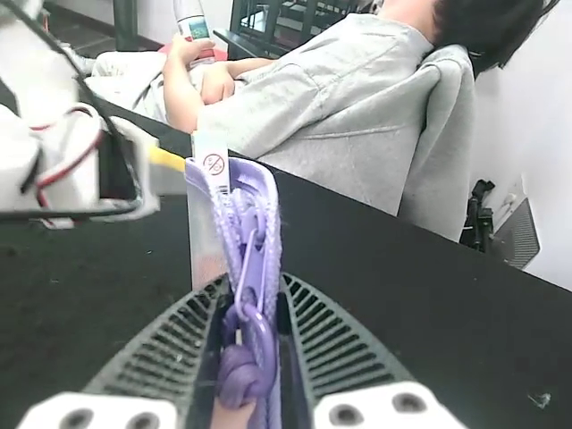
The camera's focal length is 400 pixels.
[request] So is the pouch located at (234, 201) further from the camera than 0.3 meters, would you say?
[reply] No
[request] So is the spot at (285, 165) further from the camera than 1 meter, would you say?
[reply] No
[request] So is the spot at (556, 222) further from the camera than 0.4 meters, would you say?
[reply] Yes
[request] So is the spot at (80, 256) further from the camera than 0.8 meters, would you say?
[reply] No
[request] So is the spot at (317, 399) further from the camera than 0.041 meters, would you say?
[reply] Yes
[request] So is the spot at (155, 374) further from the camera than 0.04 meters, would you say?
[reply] Yes
